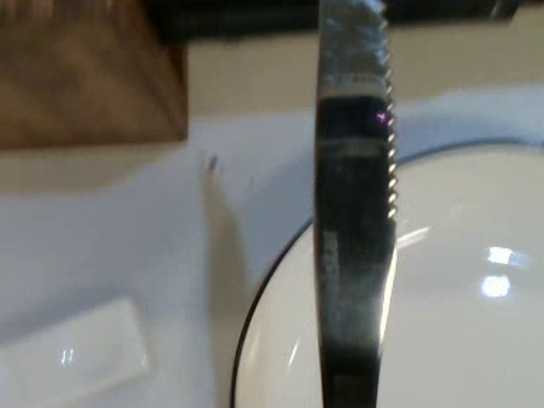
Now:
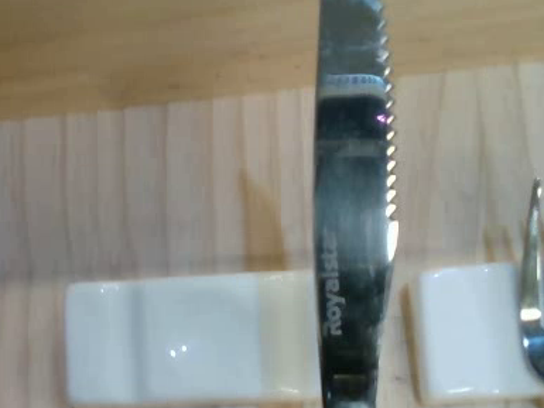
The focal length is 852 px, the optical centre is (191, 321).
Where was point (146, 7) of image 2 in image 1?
out of view
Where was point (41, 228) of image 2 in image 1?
out of view
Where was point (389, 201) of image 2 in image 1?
moved
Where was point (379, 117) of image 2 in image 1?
moved
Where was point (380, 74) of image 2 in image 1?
moved
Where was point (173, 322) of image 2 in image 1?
out of view
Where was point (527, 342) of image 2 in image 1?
out of view
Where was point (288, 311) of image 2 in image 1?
out of view
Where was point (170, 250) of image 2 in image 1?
out of view
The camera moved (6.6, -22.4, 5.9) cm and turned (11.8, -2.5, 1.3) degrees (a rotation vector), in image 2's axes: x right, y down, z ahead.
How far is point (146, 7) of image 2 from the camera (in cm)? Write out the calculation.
Same point in image 1: out of view, so can't triangulate
Depth ≈ 28.0 cm
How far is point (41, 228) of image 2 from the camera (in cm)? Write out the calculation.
Same point in image 1: out of view, so can't triangulate
Depth ≈ 32.8 cm
